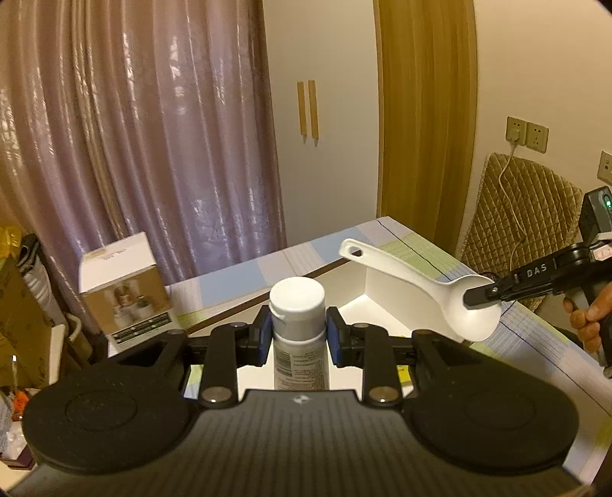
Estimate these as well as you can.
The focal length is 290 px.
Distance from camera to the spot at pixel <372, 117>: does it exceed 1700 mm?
no
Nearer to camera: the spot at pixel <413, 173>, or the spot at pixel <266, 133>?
the spot at pixel <413, 173>
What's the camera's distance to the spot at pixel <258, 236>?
~1684 mm
